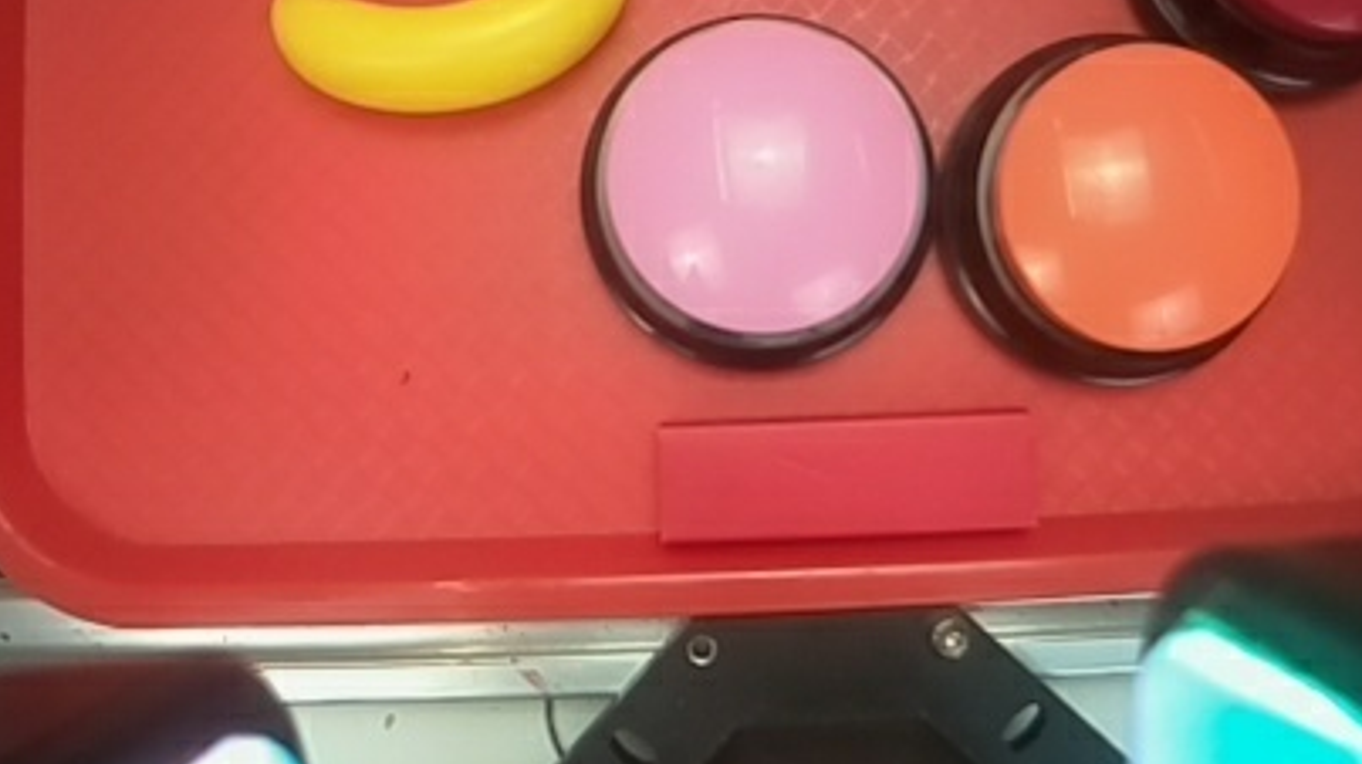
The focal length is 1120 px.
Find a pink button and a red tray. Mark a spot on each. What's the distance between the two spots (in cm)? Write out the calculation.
Pink button: pixel (758, 184), depth ≈ 25.0 cm
Red tray: pixel (228, 414), depth ≈ 27.7 cm
Offset across the image ≈ 14.4 cm
Depth offset = 27.7 - 25.0 = 2.7 cm
Distance = √(offset across the image² + depth offset²) = √(14.4² + 2.7²) = 14.7 cm
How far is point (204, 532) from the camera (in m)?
0.276
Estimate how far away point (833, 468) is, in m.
0.268
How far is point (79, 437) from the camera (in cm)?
27.6
